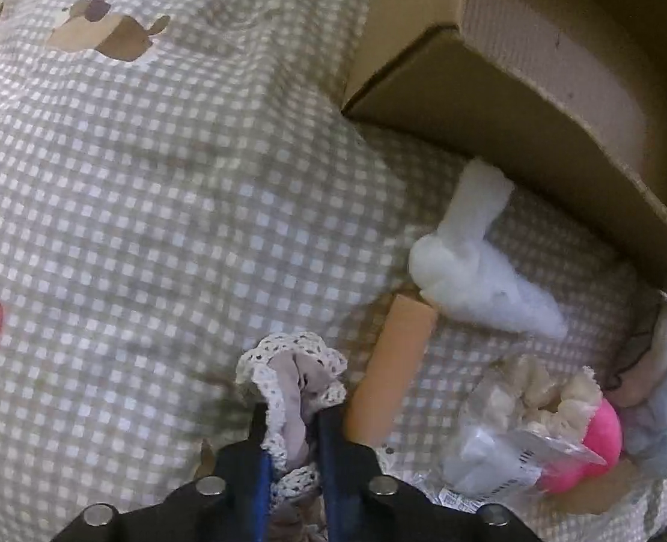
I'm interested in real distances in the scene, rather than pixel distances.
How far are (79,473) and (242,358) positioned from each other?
6.8 centimetres

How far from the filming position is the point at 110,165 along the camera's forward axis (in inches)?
4.34

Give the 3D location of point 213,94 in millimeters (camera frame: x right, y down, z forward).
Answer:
(-42, -66, 119)

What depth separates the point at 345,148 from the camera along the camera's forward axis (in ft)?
0.423

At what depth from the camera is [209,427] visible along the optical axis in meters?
0.106

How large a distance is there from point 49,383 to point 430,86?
146mm

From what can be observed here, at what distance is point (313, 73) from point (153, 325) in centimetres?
11.7

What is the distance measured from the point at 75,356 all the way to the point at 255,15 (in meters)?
0.164

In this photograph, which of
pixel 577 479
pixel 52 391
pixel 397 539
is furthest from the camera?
pixel 577 479

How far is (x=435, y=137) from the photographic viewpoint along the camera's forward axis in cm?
13.3

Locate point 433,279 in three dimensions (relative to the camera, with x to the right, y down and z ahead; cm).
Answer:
(3.1, 0.2, 11.4)

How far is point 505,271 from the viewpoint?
0.116m

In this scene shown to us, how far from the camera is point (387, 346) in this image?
11.3 cm

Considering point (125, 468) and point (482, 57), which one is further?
point (125, 468)

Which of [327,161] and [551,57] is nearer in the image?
[551,57]

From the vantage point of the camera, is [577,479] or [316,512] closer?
[316,512]

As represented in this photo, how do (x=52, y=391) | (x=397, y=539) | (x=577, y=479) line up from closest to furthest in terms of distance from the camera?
(x=397, y=539) → (x=52, y=391) → (x=577, y=479)

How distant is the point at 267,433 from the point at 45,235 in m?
0.101

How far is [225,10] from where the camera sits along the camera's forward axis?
0.455ft

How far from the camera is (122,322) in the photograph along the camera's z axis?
105 millimetres

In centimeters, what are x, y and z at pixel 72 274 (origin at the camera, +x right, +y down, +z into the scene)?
(-8.7, -0.1, 10.2)

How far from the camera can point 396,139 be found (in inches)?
5.44

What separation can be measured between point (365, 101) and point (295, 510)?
0.133m
